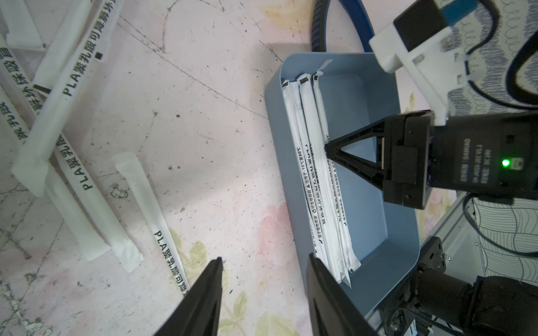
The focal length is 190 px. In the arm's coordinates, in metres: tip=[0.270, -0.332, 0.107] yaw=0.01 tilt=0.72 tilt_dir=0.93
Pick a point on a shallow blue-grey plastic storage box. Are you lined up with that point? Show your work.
Shallow blue-grey plastic storage box: pixel (359, 92)
Where the gripper would land if lowered vertically: (220, 229)
Gap right in the picture ≈ 0.196 m
Gap up in the picture ≈ 0.160 m
Picture right, in the arm's axes = (cos(yaw), sin(yaw)) = (cos(0.01), sin(0.01)) = (1.000, 0.010)
Picture up, in the arm's axes = (-sin(yaw), cos(yaw)) = (-0.010, 1.000)
Move = gap right × picture right + gap up × picture up = 0.196 × (1.000, 0.010) + 0.160 × (-0.010, 1.000) = (0.194, 0.162) m
Target = tip + move = (0.270, -0.332) + (0.194, 0.162) = (0.464, -0.170) m
Distance to move = √(0.194² + 0.162²) = 0.253 m
Lined up (within 0.02 m)? 0.253 ≥ 0.02, so no
